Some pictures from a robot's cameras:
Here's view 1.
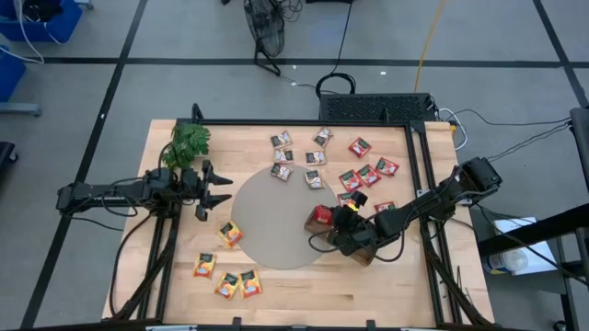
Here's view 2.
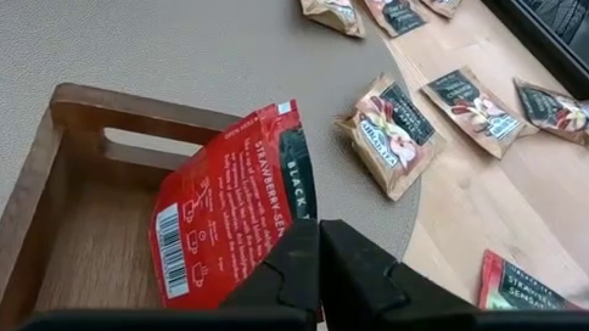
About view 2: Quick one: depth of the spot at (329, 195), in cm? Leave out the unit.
21.9
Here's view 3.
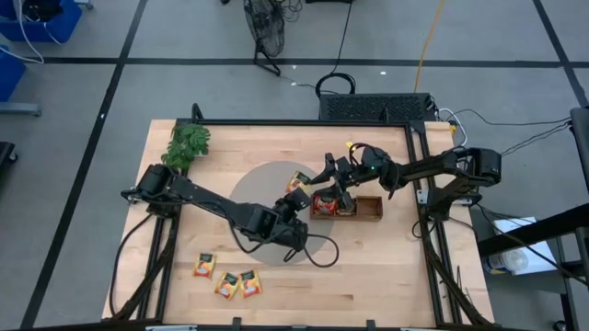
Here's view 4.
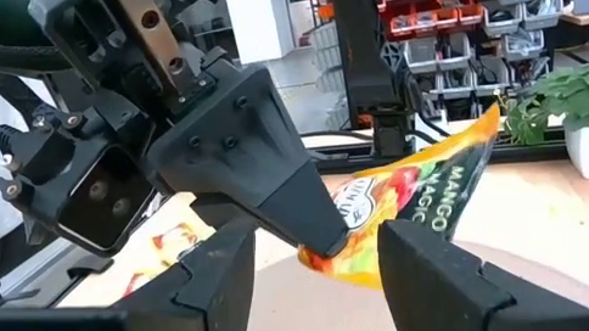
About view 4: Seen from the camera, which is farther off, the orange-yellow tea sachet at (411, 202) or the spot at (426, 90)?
spot at (426, 90)
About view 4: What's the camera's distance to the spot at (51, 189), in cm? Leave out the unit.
15.9
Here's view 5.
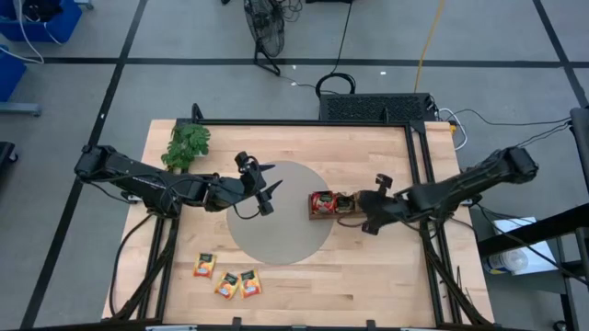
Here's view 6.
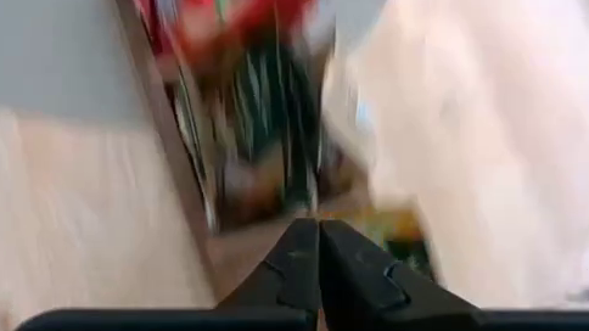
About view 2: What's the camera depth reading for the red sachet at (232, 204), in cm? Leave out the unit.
13.5
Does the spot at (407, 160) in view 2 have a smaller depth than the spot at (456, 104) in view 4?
yes
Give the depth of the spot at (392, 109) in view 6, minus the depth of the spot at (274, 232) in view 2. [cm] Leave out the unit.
11.5
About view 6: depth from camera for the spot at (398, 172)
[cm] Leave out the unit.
23.3
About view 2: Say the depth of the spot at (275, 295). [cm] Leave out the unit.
6.3
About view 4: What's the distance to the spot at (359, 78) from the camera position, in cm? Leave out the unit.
53.0
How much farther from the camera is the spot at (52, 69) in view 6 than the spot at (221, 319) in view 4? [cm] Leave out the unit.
12.2
